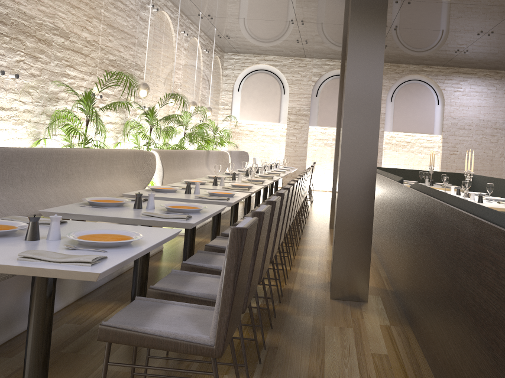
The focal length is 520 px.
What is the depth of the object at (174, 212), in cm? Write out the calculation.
Edges: (164, 212), (188, 214)
Real size: about 15.7 cm
Size in pixels = sqrt((188 - 164)^2 + (214 - 212)^2) = 24 px
Distance = focal length * real size / size in pixels = 520 * 15.7 / 24 = 340.2 cm
